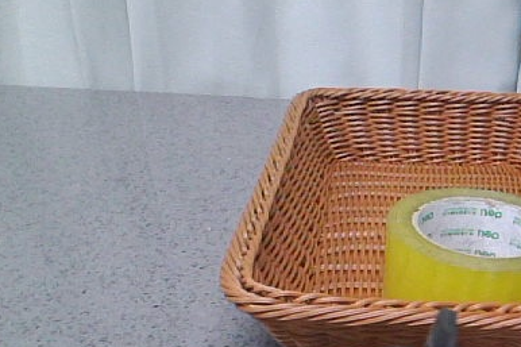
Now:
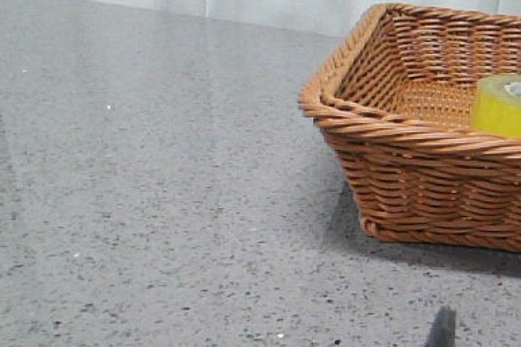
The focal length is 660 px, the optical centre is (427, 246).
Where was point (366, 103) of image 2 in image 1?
[291, 225]
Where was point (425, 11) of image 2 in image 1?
[346, 94]
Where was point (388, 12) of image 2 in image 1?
[310, 100]
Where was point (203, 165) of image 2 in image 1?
[143, 306]
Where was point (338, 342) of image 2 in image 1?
out of view
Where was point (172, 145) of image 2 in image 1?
[112, 284]
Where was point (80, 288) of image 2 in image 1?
out of view
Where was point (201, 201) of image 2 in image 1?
out of view
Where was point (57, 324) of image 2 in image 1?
out of view
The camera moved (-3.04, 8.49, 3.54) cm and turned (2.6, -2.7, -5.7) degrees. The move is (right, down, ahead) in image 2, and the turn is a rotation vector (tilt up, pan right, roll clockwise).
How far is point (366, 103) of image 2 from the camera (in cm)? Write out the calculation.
In image 1: (291, 225)
Lens distortion: small
With the camera's turn undone = (291, 225) rotated by (-2.6, 2.7, 5.7) degrees = (324, 243)
Parallax in y = 243 - 103 = 140 px
Pixels from centre = 243 - 246 = -3 px
Depth = (focal length × move down - pixels from centre × move ahead) / parallax = (660 × 8.49 - (-3) × 3.54) / 140 = (5603.4 - (-10.62)) / 140 = 5614.02 / 140 = 40.1 cm
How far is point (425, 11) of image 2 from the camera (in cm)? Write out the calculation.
In image 1: (346, 94)
Lens distortion: small
With the camera's turn undone = (346, 94) rotated by (-2.6, 2.7, 5.7) degrees = (392, 120)
Parallax in y = 120 - 11 = 109 px
Pixels from centre = 120 - 246 = -126 px
Depth = (focal length × move down - pixels from centre × move ahead) / parallax = (660 × 8.49 - (-126) × 3.54) / 109 = (5603.4 - (-446.04)) / 109 = 6049.44 / 109 = 55.5 cm
